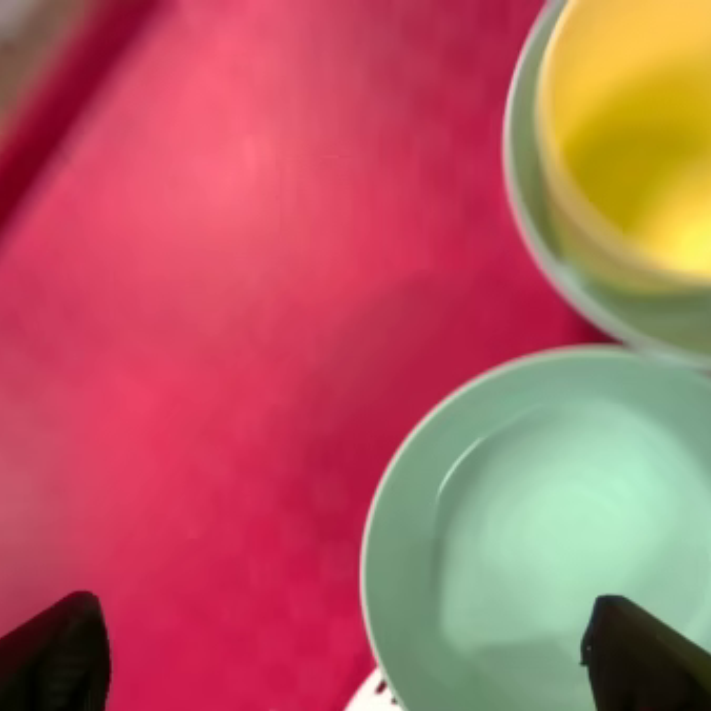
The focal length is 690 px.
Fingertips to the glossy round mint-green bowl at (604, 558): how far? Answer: 148 millimeters
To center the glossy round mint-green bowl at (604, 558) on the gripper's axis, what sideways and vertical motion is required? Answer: right 81 millimeters; down 71 millimeters
